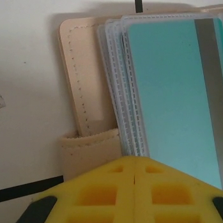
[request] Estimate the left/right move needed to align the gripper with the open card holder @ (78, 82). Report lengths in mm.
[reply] My estimate is 22 mm to the left.
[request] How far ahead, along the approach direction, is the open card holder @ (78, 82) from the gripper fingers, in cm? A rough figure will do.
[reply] Roughly 2 cm.
